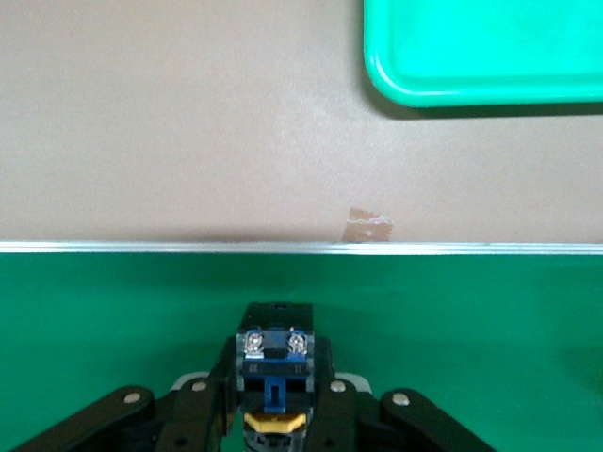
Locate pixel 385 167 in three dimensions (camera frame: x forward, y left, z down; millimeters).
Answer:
(231, -52, -38)

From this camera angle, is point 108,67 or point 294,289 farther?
point 108,67

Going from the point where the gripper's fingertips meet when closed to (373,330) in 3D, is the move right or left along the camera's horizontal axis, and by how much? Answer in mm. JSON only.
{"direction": "right", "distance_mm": 43}

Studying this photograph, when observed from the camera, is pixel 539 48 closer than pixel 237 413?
No

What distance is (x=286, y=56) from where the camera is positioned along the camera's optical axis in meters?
0.22

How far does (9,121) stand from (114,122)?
66mm

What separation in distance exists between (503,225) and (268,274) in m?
0.16

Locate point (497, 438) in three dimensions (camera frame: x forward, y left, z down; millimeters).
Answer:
(176, -95, 103)

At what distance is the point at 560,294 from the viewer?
16.8 centimetres

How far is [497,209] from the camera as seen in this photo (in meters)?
0.23

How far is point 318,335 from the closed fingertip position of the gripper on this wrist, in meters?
0.02

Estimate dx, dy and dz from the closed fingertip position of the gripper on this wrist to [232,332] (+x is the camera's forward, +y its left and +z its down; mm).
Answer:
(5, 23, -11)

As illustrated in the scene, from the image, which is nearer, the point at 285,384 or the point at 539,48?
the point at 285,384

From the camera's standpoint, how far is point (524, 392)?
0.17m

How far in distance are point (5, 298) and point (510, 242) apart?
282 millimetres

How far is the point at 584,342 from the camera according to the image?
171 mm

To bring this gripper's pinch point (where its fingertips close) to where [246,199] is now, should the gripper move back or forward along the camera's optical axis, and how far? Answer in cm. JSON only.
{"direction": "forward", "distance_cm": 7.0}

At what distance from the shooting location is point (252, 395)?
0.13 m

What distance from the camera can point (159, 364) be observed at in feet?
0.56

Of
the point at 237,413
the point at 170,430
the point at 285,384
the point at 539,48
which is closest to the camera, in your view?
the point at 170,430

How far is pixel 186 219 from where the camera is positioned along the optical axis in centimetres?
23.5

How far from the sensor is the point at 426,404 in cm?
10.7

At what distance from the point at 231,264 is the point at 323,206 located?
0.287 feet

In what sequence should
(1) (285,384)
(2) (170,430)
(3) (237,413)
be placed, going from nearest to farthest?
(2) (170,430)
(1) (285,384)
(3) (237,413)

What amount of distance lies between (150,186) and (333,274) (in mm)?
138

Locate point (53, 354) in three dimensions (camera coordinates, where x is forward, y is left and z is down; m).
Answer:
(0.170, 0.118, 0.060)

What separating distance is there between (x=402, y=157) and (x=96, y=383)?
0.21m
